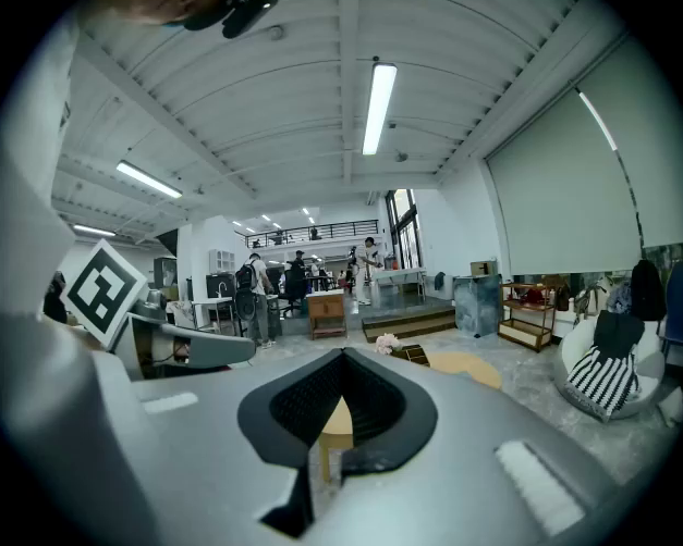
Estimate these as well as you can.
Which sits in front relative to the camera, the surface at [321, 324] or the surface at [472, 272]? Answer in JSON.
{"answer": "surface at [472, 272]"}
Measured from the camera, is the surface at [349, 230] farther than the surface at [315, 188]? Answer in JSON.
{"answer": true}
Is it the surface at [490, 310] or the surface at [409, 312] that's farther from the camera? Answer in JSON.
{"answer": "surface at [409, 312]"}
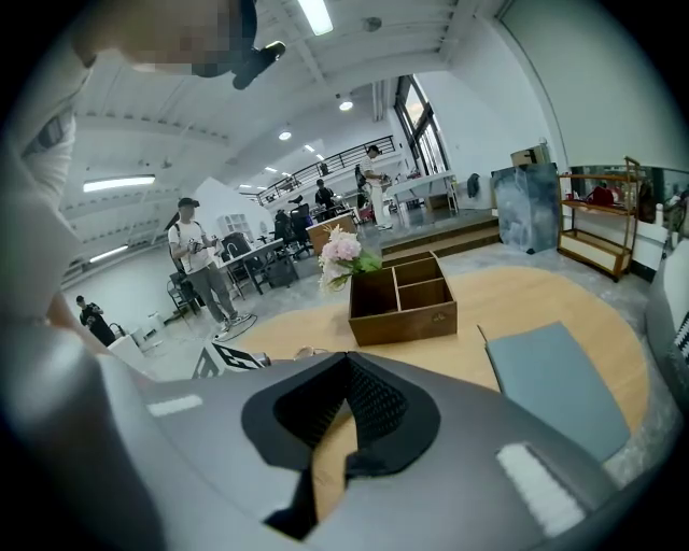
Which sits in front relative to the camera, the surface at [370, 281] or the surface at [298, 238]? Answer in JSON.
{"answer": "surface at [370, 281]"}
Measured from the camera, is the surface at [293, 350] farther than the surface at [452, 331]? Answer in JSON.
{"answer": true}
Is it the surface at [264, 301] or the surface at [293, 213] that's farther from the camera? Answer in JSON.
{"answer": "surface at [293, 213]"}
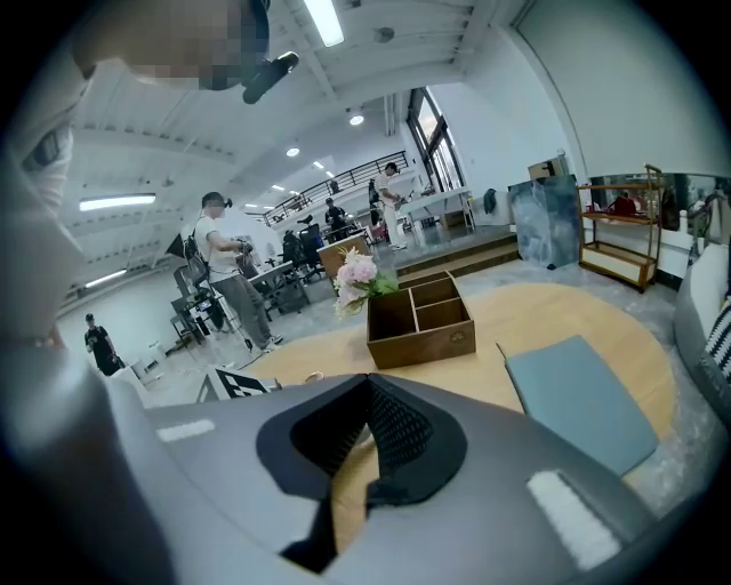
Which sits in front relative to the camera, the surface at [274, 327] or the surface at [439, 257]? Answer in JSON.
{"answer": "surface at [439, 257]"}
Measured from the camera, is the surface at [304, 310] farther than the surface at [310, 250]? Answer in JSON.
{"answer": false}
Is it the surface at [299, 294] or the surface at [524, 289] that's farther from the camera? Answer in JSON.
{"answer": "surface at [299, 294]"}
